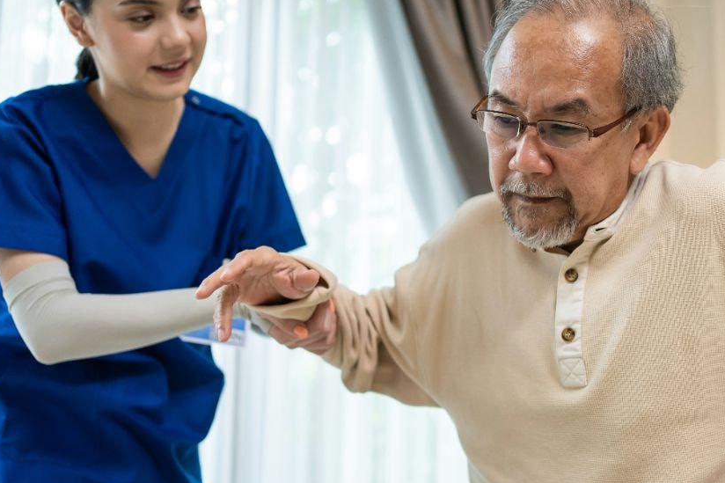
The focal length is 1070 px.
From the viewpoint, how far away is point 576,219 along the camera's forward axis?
1.43m

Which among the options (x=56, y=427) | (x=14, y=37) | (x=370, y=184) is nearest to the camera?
(x=56, y=427)

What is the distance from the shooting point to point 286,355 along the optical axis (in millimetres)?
2736

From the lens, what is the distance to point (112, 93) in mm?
1790

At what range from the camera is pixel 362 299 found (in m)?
1.65

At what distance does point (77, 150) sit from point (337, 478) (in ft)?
4.41

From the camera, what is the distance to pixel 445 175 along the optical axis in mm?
3006

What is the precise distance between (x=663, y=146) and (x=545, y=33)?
214 cm

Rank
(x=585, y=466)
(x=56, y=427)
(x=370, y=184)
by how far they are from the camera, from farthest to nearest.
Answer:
(x=370, y=184)
(x=56, y=427)
(x=585, y=466)

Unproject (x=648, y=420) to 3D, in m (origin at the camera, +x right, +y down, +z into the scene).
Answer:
(0.37, 0.23, 1.35)

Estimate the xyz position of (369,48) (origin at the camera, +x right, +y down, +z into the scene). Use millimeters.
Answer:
(19, -534, 3006)

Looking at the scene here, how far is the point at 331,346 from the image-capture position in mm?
1582

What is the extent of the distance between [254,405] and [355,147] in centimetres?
76

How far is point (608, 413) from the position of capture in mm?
1369

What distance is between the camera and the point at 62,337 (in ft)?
5.11

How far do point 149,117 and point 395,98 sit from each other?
1.27 meters

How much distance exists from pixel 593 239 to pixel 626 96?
0.64 ft

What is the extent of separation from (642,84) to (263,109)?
1.48m

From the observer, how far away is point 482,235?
160cm

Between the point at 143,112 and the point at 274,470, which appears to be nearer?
the point at 143,112

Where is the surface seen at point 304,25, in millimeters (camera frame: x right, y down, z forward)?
(-152, -572, 2893)

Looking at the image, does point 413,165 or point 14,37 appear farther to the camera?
point 413,165
